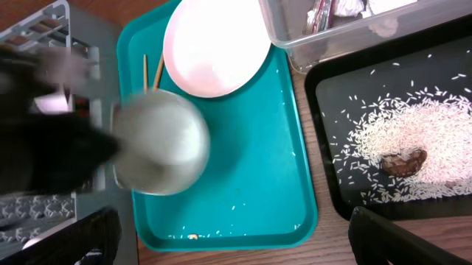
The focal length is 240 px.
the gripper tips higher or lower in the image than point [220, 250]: higher
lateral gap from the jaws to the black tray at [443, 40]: 22.9 cm right
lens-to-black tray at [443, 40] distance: 26.1 cm
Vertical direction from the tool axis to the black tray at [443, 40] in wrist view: up
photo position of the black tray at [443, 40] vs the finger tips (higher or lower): higher
